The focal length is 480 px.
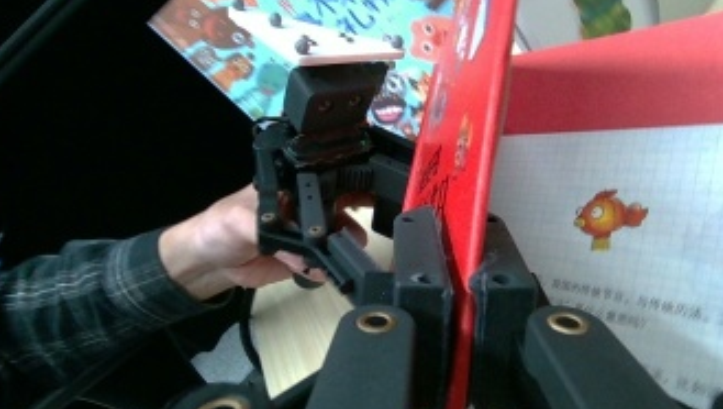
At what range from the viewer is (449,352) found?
8.2 cm

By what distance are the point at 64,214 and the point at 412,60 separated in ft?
1.86

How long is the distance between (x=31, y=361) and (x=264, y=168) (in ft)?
0.92

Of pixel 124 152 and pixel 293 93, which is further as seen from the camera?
pixel 124 152

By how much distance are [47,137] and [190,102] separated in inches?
7.35

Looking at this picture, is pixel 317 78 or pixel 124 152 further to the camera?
pixel 124 152

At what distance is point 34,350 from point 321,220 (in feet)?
0.98

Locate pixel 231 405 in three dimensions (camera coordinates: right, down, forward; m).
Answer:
(-0.016, 0.024, 0.059)

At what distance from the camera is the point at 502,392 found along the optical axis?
7.8 cm

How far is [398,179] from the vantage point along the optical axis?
0.26 metres

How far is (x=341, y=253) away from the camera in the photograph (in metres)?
0.20

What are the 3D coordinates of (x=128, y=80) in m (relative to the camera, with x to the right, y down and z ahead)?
(-0.314, -0.168, 0.671)

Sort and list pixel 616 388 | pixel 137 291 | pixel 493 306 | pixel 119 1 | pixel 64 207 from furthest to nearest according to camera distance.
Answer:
pixel 64 207 > pixel 119 1 > pixel 137 291 > pixel 493 306 > pixel 616 388

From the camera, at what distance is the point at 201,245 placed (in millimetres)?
323

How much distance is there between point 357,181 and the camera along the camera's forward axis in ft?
0.86

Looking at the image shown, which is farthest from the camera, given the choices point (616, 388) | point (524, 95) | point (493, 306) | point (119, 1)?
point (119, 1)

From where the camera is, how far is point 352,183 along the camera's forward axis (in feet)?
0.87

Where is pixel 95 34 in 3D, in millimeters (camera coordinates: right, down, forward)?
(-330, -213, 620)

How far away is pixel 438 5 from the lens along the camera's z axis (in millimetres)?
454

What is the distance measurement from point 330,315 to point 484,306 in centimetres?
29.1

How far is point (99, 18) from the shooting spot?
0.61 meters

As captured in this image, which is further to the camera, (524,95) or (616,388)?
(524,95)

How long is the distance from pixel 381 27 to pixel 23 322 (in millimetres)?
379
